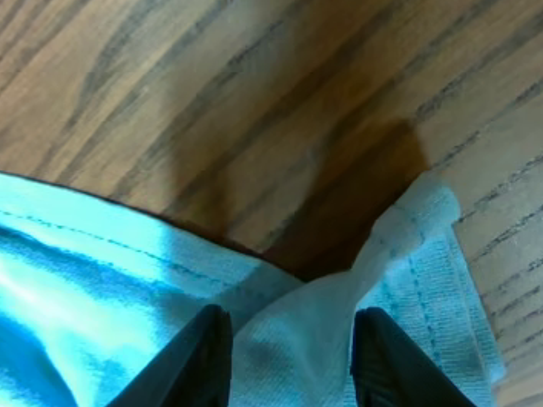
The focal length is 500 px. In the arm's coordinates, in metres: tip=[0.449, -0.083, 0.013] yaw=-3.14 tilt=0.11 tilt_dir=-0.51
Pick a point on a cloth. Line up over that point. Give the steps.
Cloth: at (3, 291)
Going straight down, the gripper lands at: (293, 304)
Error right in the picture ≈ -0.069 m
Error up in the picture ≈ -0.006 m (measured parallel to the ground, though from here the point appears above the landing spot)
Picture right, in the arm's axes = (cos(yaw), sin(yaw)) = (cos(-3.14), sin(-3.14)) = (-1.000, -0.002)
Picture up, in the arm's axes = (-sin(yaw), cos(yaw)) = (0.002, -1.000)
Move = error right × picture right + error up × picture up = -0.069 × (-1.000, -0.002) + (-0.006) × (0.002, -1.000) = (0.069, 0.006) m
Target = tip + move = (0.449, -0.083) + (0.069, 0.006) = (0.518, -0.077) m
Length of the move = √(0.069² + 0.006²) = 0.069 m
Lined up already (within 0.02 m)? 0.069 ≥ 0.02, so no
